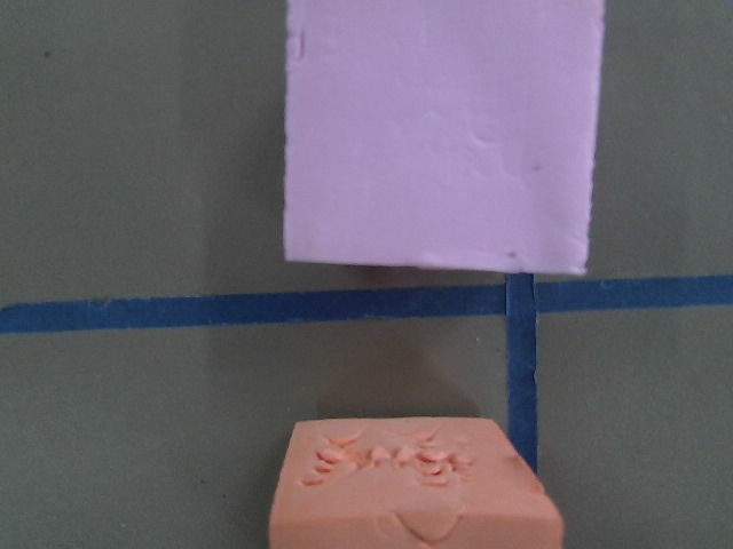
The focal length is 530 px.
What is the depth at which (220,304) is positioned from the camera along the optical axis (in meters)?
0.169

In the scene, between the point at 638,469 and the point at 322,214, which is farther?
the point at 638,469

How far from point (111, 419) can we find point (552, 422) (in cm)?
14.3

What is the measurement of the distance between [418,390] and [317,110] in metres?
0.100

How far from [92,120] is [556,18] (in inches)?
5.31

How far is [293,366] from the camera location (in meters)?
0.171

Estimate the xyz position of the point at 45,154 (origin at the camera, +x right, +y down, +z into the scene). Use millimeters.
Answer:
(-99, -38, 164)

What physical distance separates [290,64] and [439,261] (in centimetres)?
4.8

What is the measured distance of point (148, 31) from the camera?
16.0 centimetres

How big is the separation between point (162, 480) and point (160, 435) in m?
0.016

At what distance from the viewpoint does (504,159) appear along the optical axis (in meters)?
0.106

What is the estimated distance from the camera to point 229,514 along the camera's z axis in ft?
0.578

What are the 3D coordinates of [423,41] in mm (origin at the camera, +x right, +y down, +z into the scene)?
(11, -46, 103)

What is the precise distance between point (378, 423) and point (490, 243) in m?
0.072

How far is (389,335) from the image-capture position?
0.170 metres

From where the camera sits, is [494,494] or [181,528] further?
[181,528]

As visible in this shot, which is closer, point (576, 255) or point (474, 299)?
point (576, 255)

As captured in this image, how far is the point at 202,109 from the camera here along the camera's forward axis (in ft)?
0.533

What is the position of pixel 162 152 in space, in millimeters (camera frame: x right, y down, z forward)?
(-63, -38, 164)

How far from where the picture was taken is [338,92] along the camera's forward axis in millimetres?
104

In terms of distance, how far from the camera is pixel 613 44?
0.526 ft
